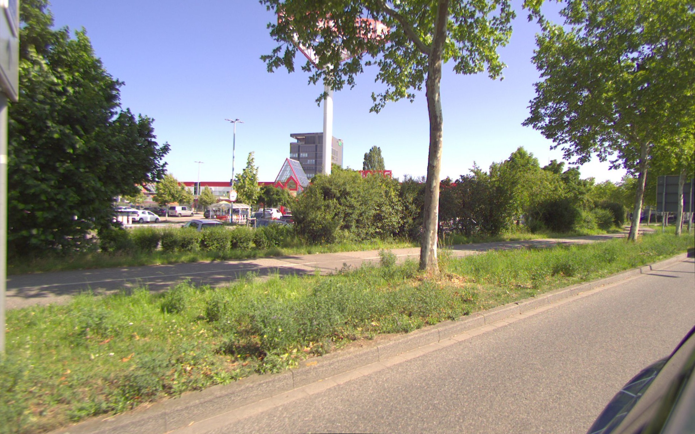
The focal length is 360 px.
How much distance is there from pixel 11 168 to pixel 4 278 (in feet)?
7.27

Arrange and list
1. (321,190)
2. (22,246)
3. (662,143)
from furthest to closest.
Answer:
(662,143) > (321,190) > (22,246)

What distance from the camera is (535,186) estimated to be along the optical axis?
76.6ft

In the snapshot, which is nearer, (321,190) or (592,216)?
(321,190)

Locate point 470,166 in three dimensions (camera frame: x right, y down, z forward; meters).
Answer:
(8.79, -3.06, 24.77)

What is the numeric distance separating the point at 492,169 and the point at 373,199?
38.7 ft

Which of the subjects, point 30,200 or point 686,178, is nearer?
point 30,200

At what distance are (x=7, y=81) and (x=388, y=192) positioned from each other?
560 inches

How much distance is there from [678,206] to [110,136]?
1634 inches

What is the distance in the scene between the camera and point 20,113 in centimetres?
856

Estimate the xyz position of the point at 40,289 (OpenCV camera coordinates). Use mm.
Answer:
(-5291, 1294, 6287)

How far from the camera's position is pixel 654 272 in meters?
9.59

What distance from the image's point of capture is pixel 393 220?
618 inches

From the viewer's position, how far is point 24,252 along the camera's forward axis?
9.05 m

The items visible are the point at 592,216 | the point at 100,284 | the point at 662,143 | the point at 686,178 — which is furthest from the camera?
the point at 592,216

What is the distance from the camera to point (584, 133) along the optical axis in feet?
59.1

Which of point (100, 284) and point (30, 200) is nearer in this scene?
point (100, 284)

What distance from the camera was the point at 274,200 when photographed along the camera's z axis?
132 ft

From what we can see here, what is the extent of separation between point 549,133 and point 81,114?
764 inches

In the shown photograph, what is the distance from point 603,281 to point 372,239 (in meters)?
8.95

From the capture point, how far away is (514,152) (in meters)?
43.4

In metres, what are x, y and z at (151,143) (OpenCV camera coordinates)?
(-6.48, -2.26, 12.13)

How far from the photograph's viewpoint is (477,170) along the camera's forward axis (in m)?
24.0
